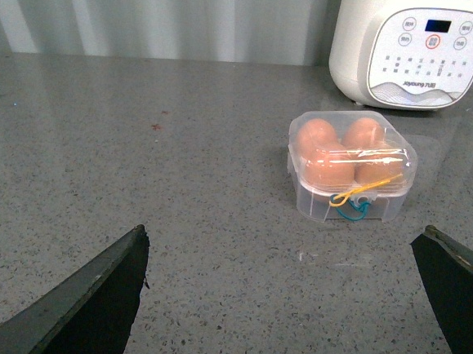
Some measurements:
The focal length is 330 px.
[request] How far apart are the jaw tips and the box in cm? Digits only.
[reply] 20.2
